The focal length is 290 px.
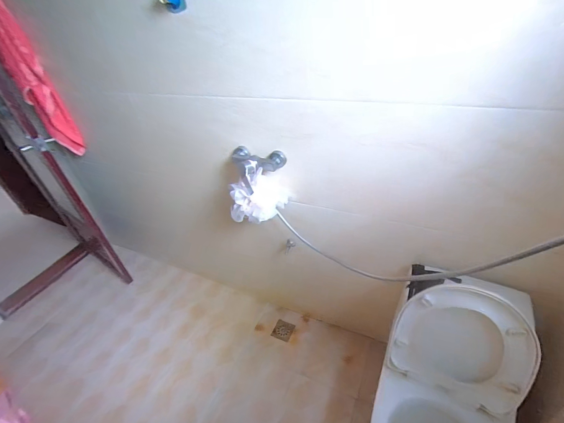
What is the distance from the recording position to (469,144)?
35.65 inches

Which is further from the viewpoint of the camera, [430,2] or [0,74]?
[0,74]

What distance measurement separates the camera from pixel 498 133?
2.783 feet

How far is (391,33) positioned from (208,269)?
162.8 cm

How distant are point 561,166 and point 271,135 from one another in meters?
0.835

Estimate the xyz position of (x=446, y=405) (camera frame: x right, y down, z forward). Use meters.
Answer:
(0.536, 0.633, 0.954)

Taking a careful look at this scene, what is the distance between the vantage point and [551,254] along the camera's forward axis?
93.2 centimetres

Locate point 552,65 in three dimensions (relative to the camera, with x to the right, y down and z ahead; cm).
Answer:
(66.7, -36.0, 72.1)

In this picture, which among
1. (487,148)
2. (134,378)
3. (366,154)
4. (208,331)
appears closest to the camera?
(487,148)

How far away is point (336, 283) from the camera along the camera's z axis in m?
1.749

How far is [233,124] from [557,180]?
3.346ft

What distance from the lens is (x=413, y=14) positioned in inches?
32.57

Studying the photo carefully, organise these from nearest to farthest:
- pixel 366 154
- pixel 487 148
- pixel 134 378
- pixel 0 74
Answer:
pixel 487 148, pixel 366 154, pixel 0 74, pixel 134 378

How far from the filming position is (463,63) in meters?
0.833

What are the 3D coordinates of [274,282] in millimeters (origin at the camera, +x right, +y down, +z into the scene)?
(-43, 435, 1779)

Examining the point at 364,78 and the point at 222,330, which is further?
the point at 222,330

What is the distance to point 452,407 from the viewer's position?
943 millimetres

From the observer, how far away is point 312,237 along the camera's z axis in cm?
118.0

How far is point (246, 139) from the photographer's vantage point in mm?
1114

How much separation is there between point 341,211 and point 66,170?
1.400 m

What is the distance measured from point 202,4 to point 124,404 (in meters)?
1.753

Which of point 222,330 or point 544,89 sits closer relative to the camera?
point 544,89

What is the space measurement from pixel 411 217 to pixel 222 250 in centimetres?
124.2
